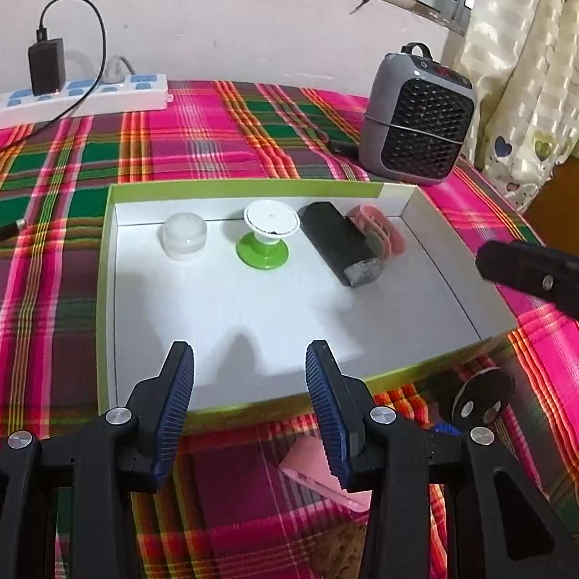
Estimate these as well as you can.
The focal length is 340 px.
1. I'd like to know the width of the jar located at [184, 234].
roughly 3.1 centimeters
2. Let me check the distance from the jar located at [184, 234] to the tray located at [249, 189].
About 5.6 centimeters.
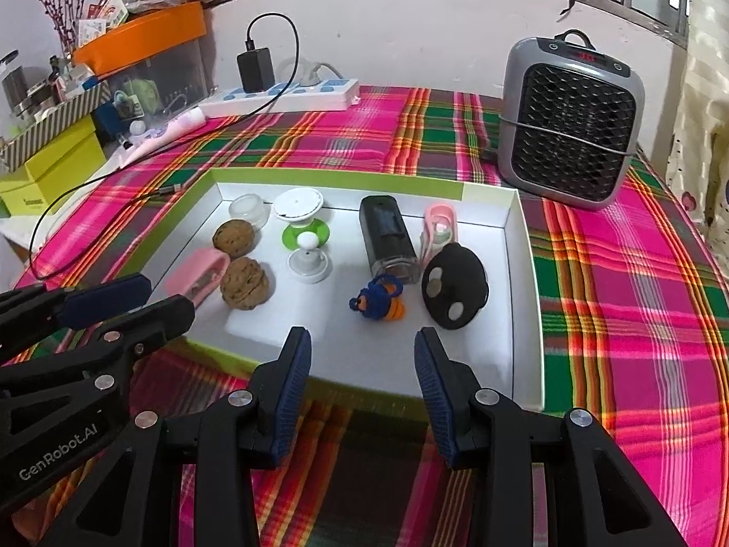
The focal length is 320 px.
3. I'd like to know the width of the blue knitted toy located at [380, 304].
roughly 2.4 centimeters
4. Let me check the distance from the white knob located at [309, 260] to the orange-lidded bin located at [147, 33].
About 50.6 centimeters.
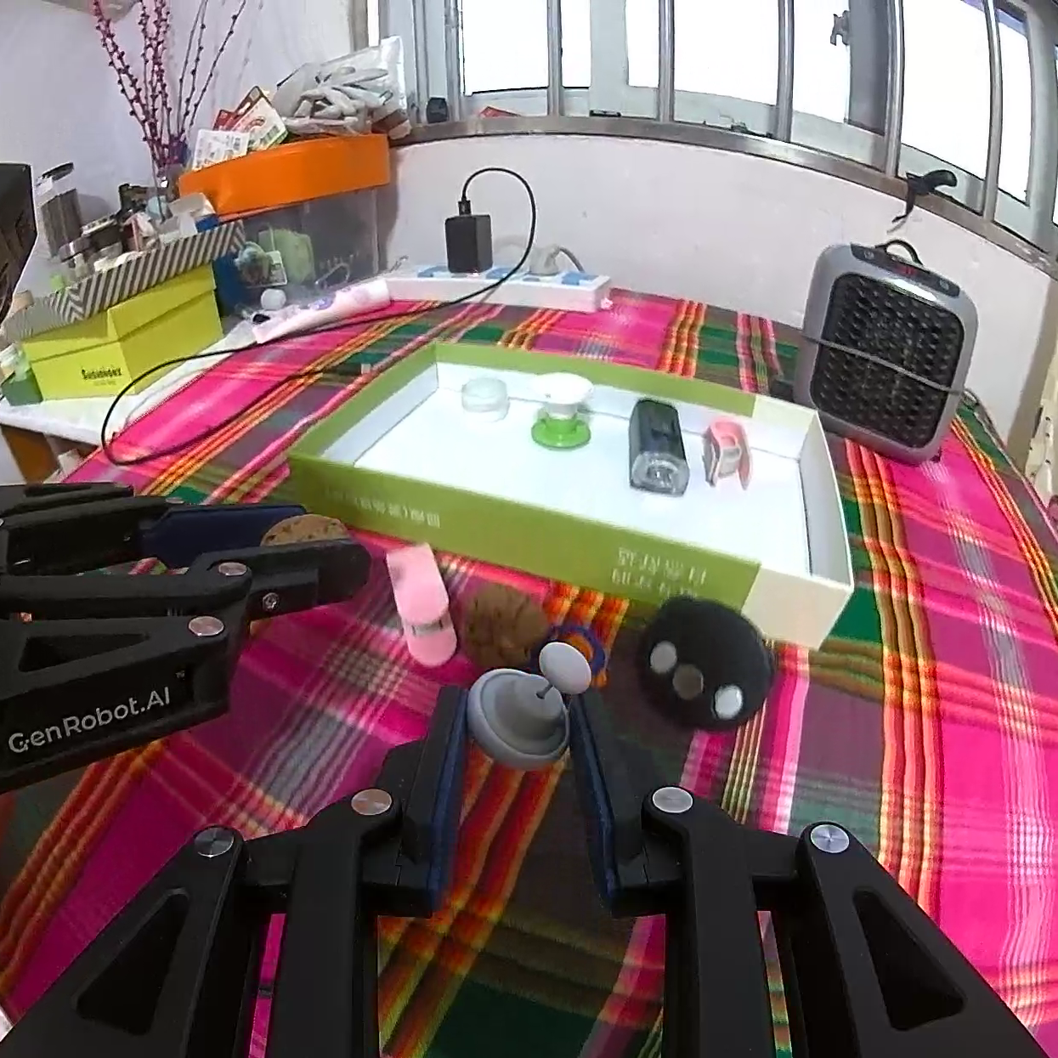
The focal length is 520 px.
5. Let me check the distance from the orange bin located at [287, 173] to the black plush located at [704, 664].
About 62.7 centimeters.
